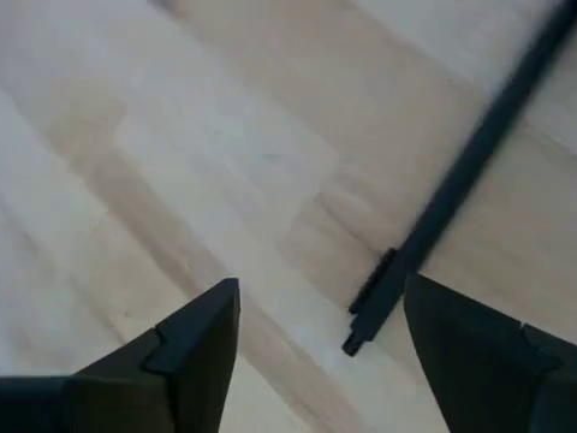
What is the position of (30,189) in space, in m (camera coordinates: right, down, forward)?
(-0.143, -0.015, 0.213)

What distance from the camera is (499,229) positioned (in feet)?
0.426

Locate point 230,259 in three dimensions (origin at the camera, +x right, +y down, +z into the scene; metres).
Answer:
(-0.025, 0.018, 0.167)

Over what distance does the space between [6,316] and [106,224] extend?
9.5cm

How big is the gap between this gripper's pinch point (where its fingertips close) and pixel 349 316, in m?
0.045

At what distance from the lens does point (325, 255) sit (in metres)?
0.151

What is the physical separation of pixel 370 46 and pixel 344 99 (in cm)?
2.1

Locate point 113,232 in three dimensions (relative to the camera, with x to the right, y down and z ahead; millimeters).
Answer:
(-86, 8, 191)

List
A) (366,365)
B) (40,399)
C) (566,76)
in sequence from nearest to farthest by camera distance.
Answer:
(40,399) → (566,76) → (366,365)

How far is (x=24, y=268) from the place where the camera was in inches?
8.45

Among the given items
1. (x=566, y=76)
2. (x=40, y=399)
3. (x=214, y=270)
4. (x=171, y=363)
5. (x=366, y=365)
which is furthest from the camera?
(x=214, y=270)

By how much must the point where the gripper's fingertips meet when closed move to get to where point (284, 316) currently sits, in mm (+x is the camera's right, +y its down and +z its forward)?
(-11, 21, 49)

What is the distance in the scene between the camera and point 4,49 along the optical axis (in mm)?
220

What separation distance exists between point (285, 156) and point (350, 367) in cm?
8.6

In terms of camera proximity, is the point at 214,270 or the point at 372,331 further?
the point at 214,270

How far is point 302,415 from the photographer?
15.6 cm

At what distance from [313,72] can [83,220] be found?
0.137 meters

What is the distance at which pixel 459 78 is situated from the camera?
133 millimetres

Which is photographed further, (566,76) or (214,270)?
(214,270)

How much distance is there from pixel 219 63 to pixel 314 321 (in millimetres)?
116

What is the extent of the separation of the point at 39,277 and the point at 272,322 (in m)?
0.140

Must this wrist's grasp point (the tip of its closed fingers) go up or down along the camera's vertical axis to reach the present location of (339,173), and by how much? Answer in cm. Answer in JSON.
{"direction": "up", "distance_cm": 3.6}

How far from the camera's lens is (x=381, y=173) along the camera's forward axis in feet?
0.471

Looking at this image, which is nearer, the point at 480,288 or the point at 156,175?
the point at 480,288

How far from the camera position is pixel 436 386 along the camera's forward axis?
0.295 ft

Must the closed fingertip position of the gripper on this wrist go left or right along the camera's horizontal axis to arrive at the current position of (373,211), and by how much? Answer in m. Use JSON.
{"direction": "right", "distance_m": 0.022}

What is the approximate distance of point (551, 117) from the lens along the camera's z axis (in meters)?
0.124
